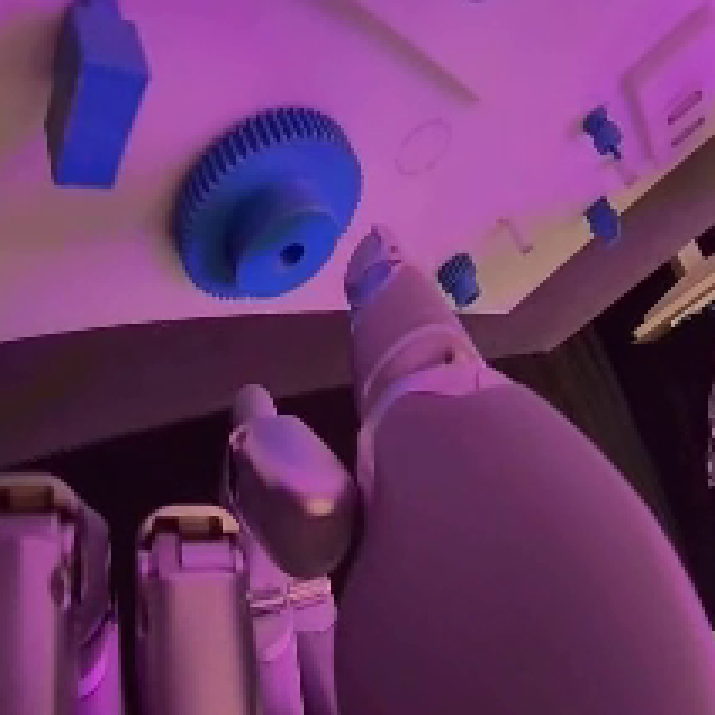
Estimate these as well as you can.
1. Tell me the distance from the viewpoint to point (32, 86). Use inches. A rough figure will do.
3 in.
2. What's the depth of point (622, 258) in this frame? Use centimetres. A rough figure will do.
45 cm.
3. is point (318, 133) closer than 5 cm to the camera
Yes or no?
No.
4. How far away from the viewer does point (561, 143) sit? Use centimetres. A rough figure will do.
21 cm.
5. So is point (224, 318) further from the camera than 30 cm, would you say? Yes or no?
No.
